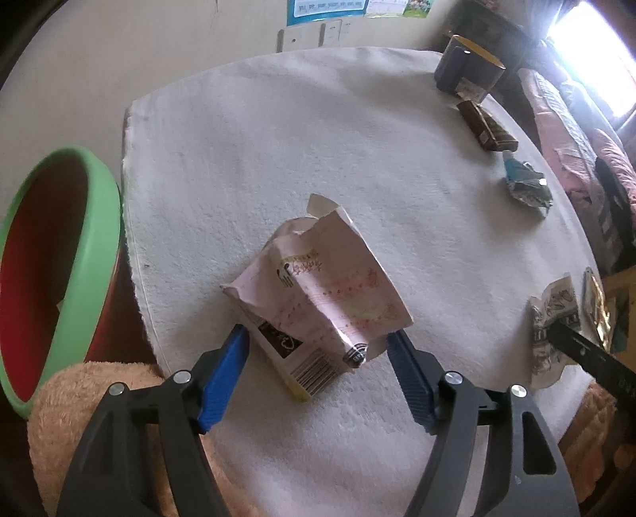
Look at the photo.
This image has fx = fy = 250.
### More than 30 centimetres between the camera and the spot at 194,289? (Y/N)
N

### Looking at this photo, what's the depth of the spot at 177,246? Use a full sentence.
The spot at 177,246 lies at roughly 13.1 centimetres from the camera.

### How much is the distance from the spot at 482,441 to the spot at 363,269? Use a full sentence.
The spot at 363,269 lies at a distance from the spot at 482,441 of about 16.7 centimetres.

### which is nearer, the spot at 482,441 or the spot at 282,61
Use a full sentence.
In this photo, of the spot at 482,441 and the spot at 282,61, the one closer to the camera is the spot at 482,441.

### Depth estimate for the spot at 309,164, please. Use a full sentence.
Measured from the camera, the spot at 309,164 is 16.2 centimetres away.

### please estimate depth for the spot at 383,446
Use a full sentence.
The camera sees the spot at 383,446 at a depth of 11.2 centimetres.

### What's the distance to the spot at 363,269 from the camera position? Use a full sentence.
The spot at 363,269 appears at a camera distance of 10.3 centimetres.

